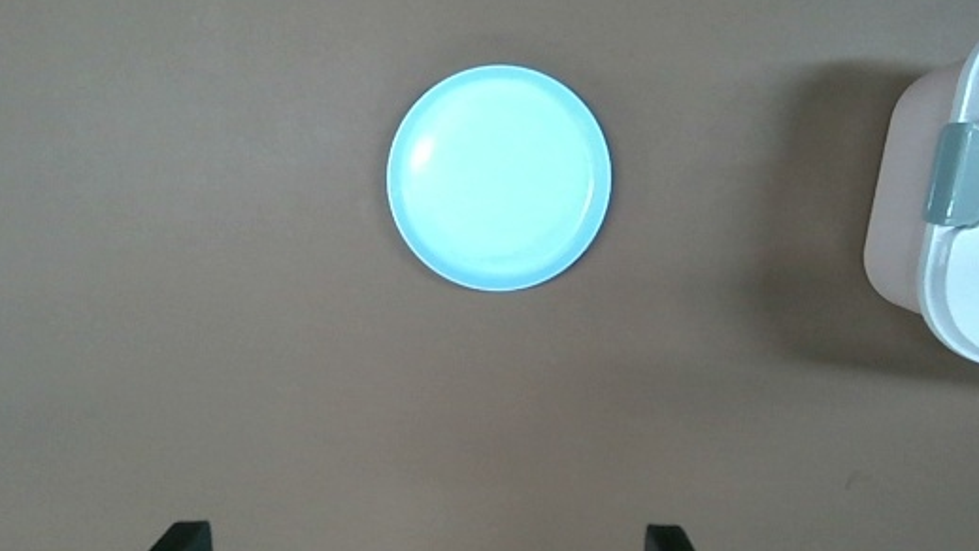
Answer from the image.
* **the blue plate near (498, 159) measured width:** 18.6 centimetres
